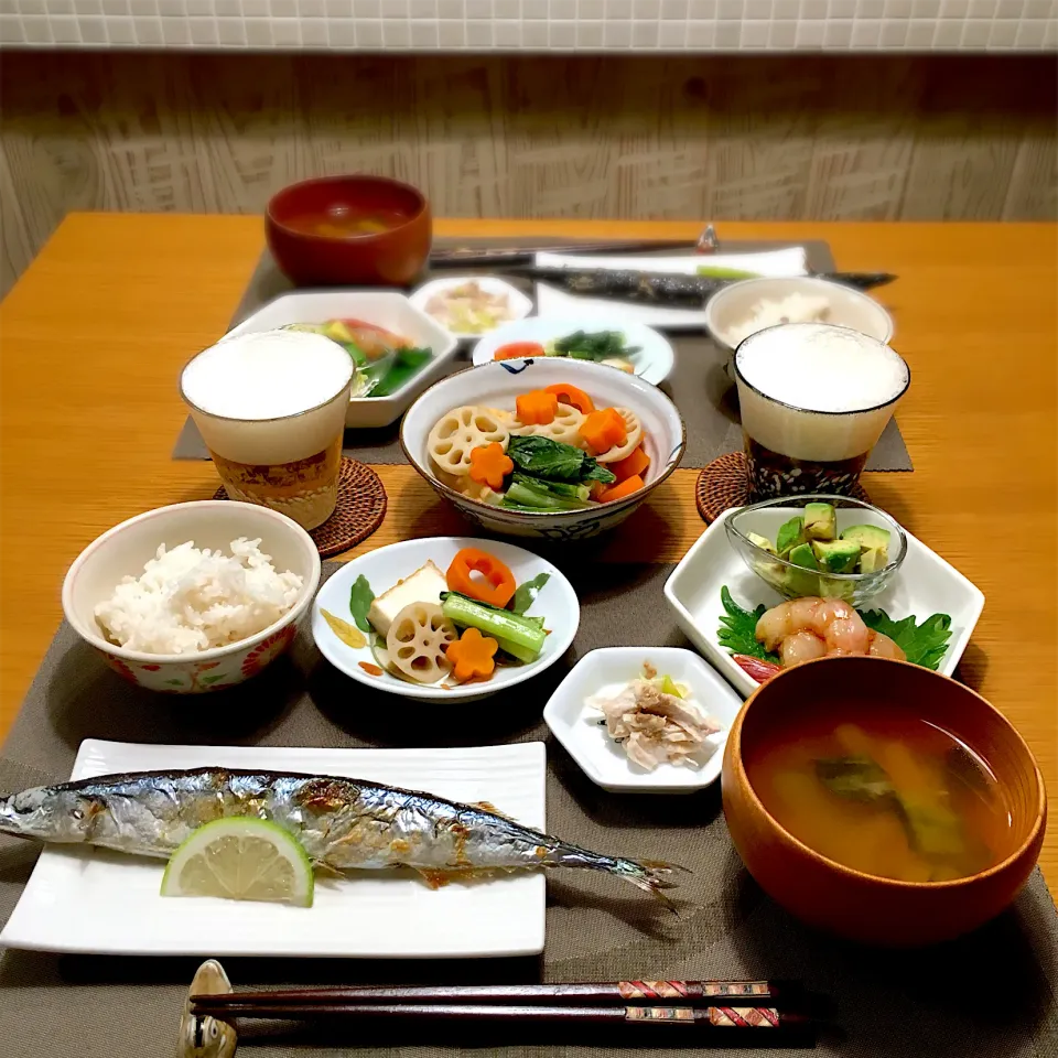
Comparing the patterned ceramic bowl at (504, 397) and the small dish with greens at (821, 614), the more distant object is the patterned ceramic bowl.
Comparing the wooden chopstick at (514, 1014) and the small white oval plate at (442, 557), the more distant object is the small white oval plate.
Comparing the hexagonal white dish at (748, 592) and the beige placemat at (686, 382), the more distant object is the beige placemat.
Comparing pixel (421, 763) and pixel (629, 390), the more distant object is pixel (629, 390).
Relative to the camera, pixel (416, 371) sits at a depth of 96 cm.
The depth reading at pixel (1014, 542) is 85 cm.
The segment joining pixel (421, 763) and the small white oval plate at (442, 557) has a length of 14 cm.
